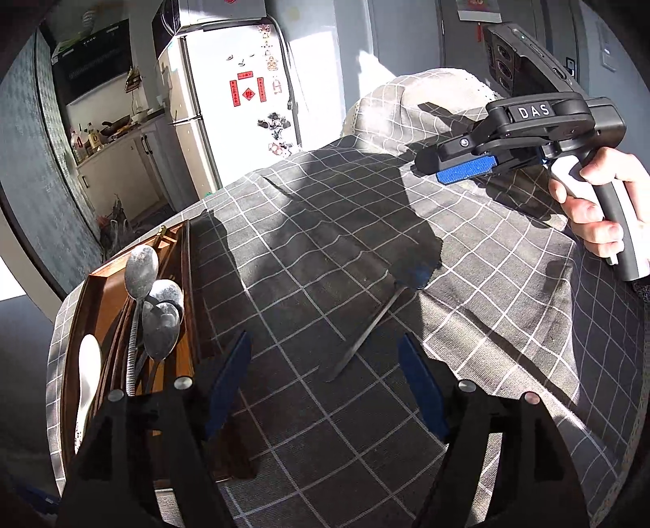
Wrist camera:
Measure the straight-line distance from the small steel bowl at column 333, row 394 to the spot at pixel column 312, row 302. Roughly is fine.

I don't see a small steel bowl.

In terms of distance to the camera, which is greater: the spot at pixel column 354, row 261 or the spot at pixel column 462, row 356?

That would be the spot at pixel column 354, row 261.

Would the wooden tray be more than 9.9 cm from the camera in this shot?

yes

Can the camera see the checked tablecloth right now?

yes

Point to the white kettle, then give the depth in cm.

No white kettle in view, so I can't say.

Checking: how far is the spot at pixel column 344, row 224 from my camera right now? Roughly is fine.

Maybe 26 cm.

